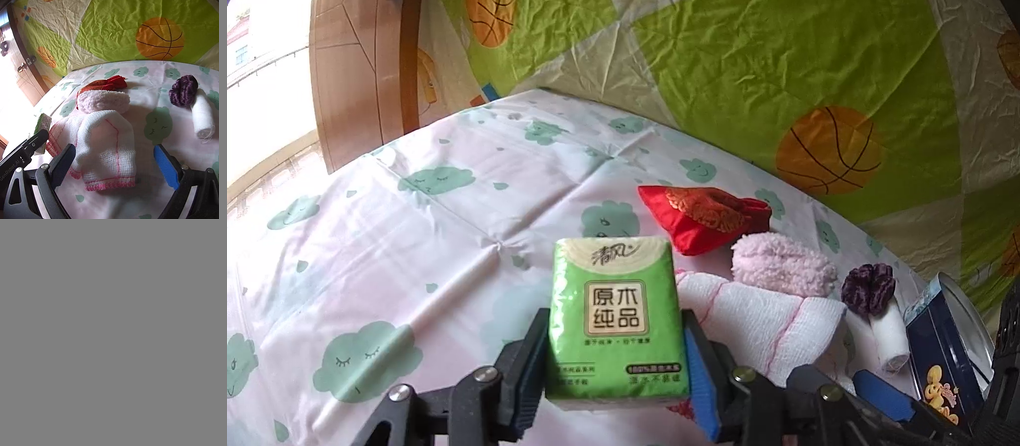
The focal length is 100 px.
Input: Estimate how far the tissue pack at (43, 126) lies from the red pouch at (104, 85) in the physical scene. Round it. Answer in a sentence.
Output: The Euclidean distance from the red pouch at (104, 85) to the tissue pack at (43, 126) measures 6 inches.
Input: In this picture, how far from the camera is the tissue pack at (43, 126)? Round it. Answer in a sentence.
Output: The tissue pack at (43, 126) has a depth from the camera of 6 inches.
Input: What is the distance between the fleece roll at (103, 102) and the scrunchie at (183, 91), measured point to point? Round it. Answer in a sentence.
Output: In the real scene, the fleece roll at (103, 102) and the scrunchie at (183, 91) are separated by 5 inches, point to point.
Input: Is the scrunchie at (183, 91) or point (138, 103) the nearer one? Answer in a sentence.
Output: Weighing the scrunchie at (183, 91) against point (138, 103) for camera distance, the nearer is the scrunchie at (183, 91).
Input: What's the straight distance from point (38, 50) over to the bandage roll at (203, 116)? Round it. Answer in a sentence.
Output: A straight line from point (38, 50) to the bandage roll at (203, 116) would be 29 inches long.
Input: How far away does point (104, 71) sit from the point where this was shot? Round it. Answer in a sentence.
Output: The camera is separated from point (104, 71) by 14 inches.
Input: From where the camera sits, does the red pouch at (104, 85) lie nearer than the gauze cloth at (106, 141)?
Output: No.
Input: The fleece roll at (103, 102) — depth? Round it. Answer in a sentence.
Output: In camera coordinates, the fleece roll at (103, 102) has a depth of 5 inches.
